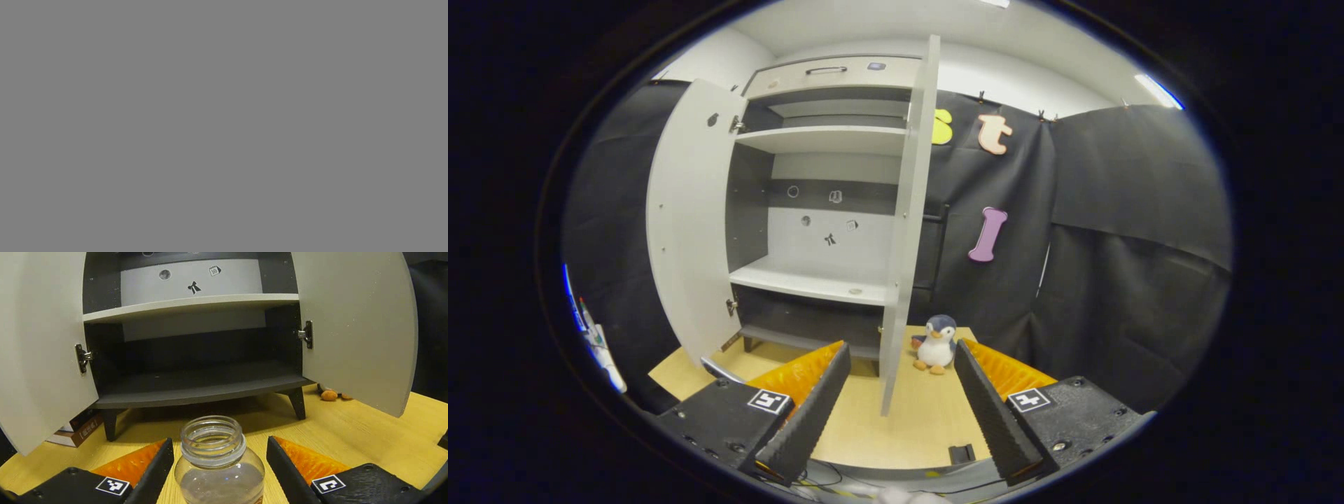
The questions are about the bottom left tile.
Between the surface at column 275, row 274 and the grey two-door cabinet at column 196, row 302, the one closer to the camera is the grey two-door cabinet at column 196, row 302.
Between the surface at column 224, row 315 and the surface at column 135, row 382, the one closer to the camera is the surface at column 135, row 382.
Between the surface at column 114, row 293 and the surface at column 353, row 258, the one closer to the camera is the surface at column 353, row 258.
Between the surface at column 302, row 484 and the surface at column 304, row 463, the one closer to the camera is the surface at column 302, row 484.
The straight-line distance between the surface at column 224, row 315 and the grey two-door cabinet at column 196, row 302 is twenty-five centimetres.
